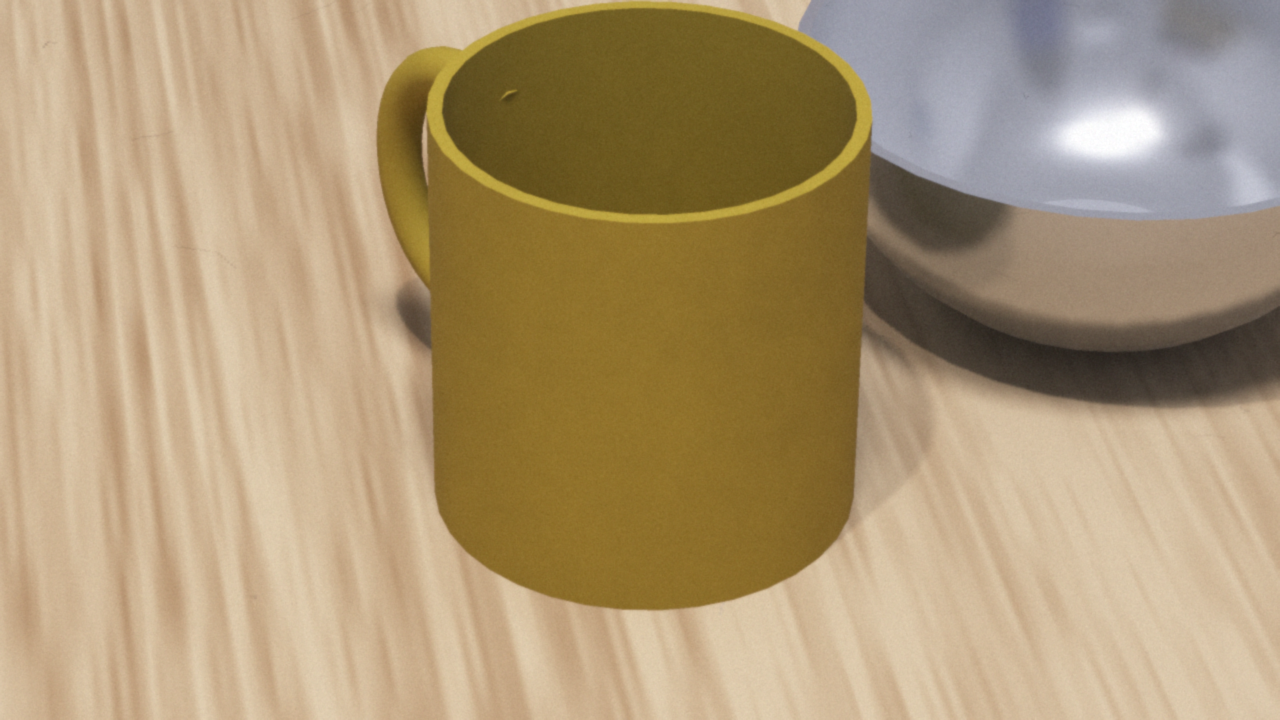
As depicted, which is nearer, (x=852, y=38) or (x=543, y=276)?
(x=543, y=276)

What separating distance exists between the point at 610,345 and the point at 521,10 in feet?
0.851

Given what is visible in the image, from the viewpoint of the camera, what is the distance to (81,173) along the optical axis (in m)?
0.938

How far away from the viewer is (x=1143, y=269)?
825 millimetres

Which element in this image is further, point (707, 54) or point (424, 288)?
point (424, 288)

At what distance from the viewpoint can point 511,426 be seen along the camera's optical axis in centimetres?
78.4

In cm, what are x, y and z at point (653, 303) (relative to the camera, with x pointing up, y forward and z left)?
(1.1, 75.8, -0.3)

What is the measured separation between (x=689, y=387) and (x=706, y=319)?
1.6cm

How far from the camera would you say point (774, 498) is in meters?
0.793

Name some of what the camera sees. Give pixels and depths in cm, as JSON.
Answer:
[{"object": "bowl", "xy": [1078, 144], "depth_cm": 93.5}]

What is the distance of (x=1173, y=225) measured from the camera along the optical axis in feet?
2.681

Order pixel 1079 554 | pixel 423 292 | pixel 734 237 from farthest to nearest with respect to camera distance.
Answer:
pixel 423 292, pixel 1079 554, pixel 734 237

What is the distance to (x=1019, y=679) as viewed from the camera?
2.562 feet

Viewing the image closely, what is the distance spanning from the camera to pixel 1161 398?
0.864 meters

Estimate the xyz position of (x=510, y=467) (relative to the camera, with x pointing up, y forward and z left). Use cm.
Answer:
(-2.1, 79.0, 2.6)

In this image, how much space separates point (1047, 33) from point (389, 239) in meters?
0.162

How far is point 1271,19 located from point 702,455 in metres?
0.218

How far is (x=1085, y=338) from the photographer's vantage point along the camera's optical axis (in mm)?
853
